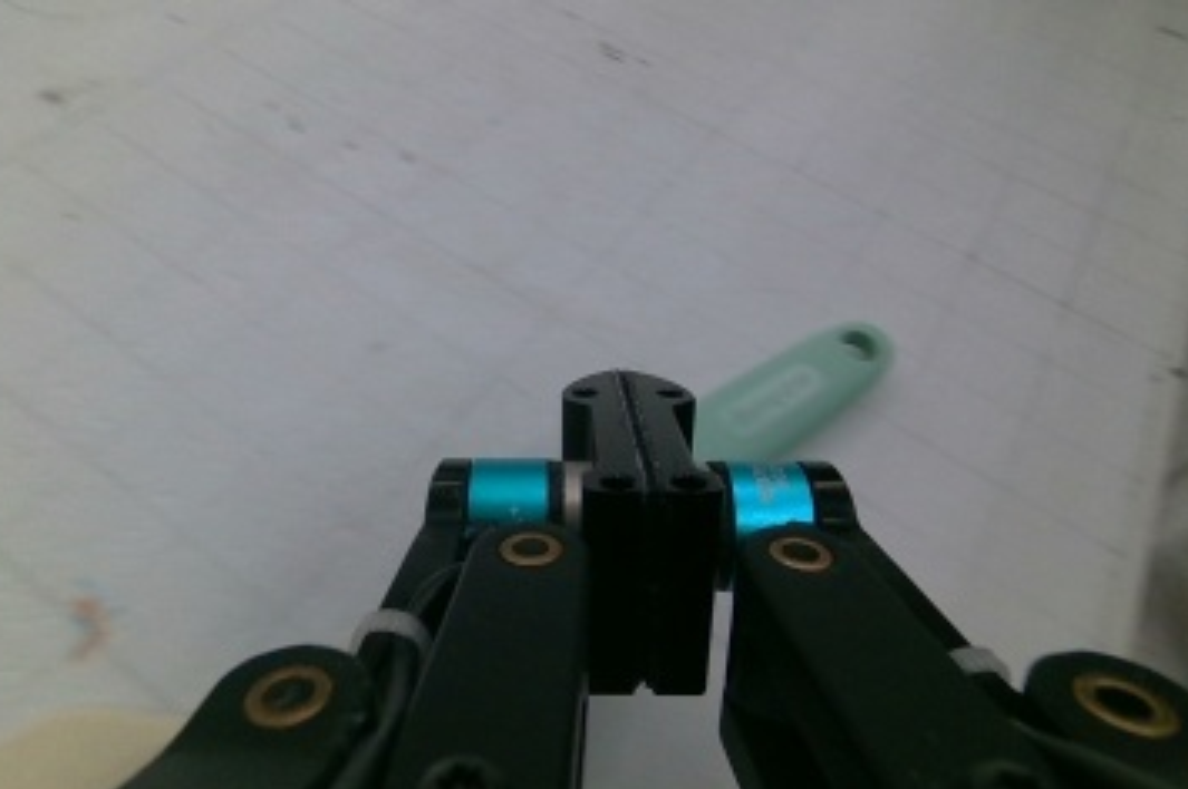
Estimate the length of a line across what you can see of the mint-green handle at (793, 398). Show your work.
Actual size ≈ 1.7 cm
Endpoints: (770, 358), (812, 430)
Size in pixels = √((812 − 770)² + (430 − 358)²) = 83 px
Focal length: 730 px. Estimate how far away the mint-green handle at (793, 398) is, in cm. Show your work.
Distance from the camera = focal length × actual size ÷ size in pixels = 730 × 1.7 ÷ 83 = 15.0 cm
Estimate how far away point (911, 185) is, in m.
0.192
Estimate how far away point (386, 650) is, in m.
0.061
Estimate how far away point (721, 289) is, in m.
0.167
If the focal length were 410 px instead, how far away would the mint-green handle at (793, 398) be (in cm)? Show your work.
Distance from the camera = focal length × actual size ÷ size in pixels = 410 × 1.7 ÷ 83 = 8.4 cm
